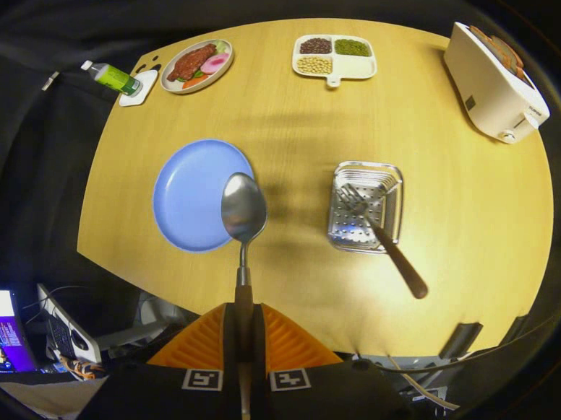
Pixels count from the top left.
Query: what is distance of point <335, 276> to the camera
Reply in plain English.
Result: About 321 millimeters from the camera.
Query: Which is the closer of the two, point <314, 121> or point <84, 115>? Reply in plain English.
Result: Closer: point <314, 121>
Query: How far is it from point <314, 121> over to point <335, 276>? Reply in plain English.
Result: It's about 278 millimeters.
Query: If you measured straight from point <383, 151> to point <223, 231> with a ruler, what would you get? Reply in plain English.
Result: It comes to 288 millimeters.
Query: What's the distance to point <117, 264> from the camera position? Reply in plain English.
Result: It's roughly 439 millimeters from the lens.
